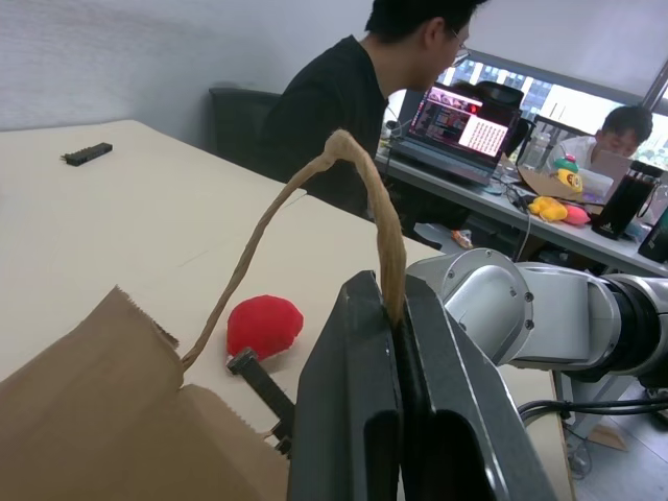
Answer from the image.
depth of the point at (355, 51)
I need it in centimeters. approximately 86.5 centimetres
How much farther than the point at (482, 327) is the point at (467, 192) from the camera, in centimeters? approximately 102.5 centimetres
Can you tell how far the point at (538, 301) is from the camera, in centimeters? approximately 23.4 centimetres
